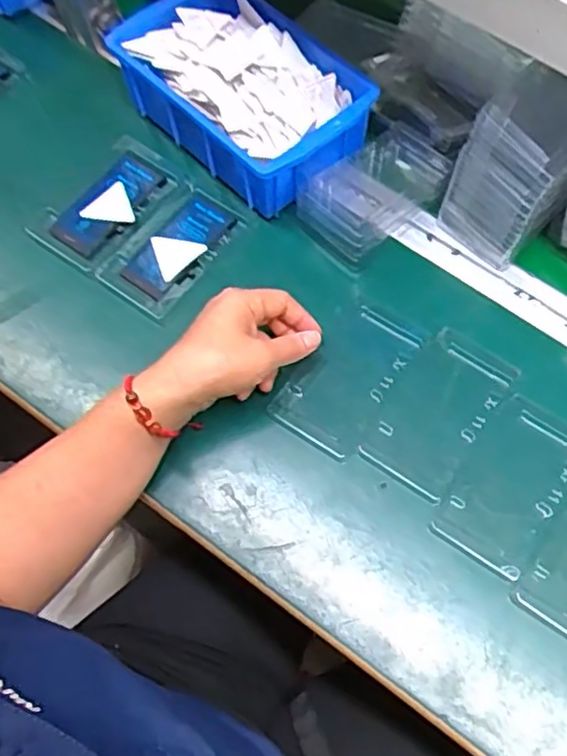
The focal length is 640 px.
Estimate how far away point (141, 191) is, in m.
0.536
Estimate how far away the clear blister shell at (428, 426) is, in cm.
49.3
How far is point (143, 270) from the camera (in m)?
0.528
